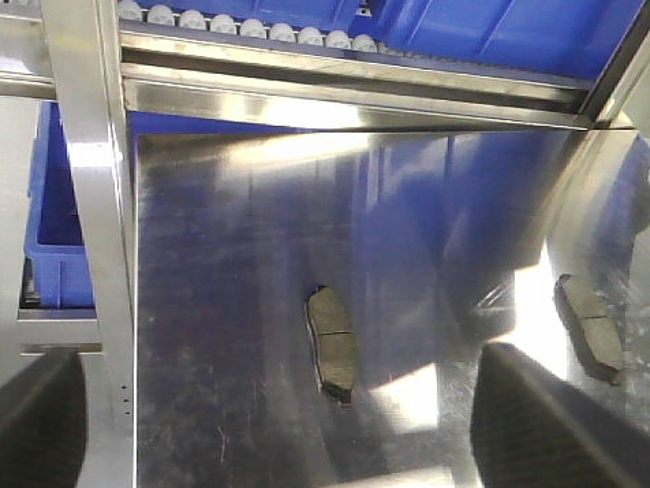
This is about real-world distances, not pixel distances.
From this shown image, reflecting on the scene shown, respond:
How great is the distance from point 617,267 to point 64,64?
572mm

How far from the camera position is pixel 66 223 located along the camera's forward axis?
1.119 metres

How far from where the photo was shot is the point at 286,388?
54.8 centimetres

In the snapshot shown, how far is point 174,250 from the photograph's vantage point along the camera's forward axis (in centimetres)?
61.8

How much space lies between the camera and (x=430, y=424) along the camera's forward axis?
0.552m

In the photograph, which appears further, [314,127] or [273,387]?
[314,127]

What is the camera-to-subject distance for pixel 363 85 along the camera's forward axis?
77.6 cm

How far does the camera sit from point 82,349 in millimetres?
1208

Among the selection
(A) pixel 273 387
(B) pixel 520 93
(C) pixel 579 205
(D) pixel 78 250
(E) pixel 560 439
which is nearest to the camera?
(E) pixel 560 439

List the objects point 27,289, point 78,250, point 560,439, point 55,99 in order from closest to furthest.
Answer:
point 560,439 < point 55,99 < point 78,250 < point 27,289

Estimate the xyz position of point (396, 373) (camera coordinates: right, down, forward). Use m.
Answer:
(0.060, 0.109, 0.577)

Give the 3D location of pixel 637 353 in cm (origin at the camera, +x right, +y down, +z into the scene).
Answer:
(28.0, 9.8, 63.3)

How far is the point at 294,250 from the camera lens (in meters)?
0.642

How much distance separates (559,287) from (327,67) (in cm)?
33.7

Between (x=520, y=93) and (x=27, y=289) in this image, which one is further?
(x=27, y=289)

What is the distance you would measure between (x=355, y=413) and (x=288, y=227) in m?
0.198

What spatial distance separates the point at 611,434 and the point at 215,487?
0.441 meters

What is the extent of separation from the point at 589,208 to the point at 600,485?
714 mm

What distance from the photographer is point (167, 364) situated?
1.785 feet

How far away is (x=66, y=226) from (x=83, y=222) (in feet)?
1.297

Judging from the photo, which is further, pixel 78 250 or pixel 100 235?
pixel 78 250

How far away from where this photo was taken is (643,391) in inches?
23.95

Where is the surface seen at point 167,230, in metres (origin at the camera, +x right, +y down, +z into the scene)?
(-0.150, -0.013, 0.631)
